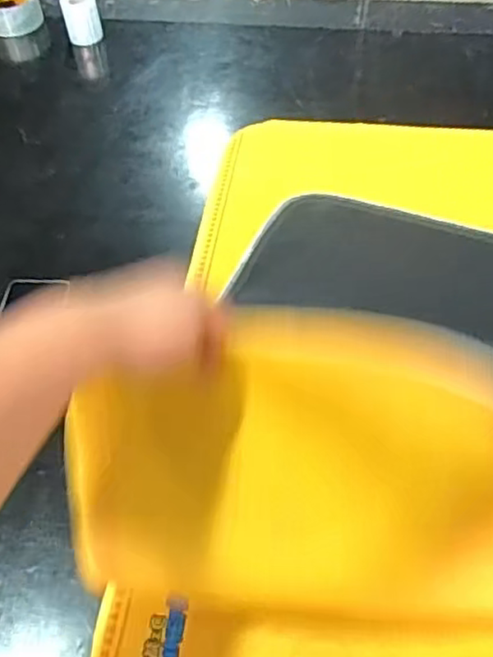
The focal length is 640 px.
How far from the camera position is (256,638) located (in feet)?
1.667

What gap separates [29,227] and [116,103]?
0.959 ft

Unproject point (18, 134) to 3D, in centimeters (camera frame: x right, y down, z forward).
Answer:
(-35.2, -29.9, 97.9)

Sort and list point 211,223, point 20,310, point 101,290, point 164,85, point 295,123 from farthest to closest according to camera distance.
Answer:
point 164,85
point 295,123
point 211,223
point 101,290
point 20,310

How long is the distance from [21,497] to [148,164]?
1.633 feet

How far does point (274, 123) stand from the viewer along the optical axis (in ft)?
3.035

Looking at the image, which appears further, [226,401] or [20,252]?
[20,252]

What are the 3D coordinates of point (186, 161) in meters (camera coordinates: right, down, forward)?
(-0.085, -0.235, 0.901)

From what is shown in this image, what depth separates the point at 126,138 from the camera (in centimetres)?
94.2

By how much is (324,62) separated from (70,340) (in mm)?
846

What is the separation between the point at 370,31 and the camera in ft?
3.650

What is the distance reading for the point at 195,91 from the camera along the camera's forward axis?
1024mm

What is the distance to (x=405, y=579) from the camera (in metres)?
0.470

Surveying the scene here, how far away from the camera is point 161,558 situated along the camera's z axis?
1.677 feet

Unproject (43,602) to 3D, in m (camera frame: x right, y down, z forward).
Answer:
(-0.181, 0.244, 0.559)

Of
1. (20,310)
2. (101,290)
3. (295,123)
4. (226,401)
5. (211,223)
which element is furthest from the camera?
(295,123)

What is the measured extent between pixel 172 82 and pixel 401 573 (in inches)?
33.49

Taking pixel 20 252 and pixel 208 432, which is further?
pixel 20 252

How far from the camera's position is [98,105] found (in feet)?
3.331

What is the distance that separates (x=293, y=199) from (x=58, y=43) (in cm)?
66.3

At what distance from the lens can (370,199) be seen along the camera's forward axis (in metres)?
0.815

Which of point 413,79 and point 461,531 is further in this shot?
point 413,79

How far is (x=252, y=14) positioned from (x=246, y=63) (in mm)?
150
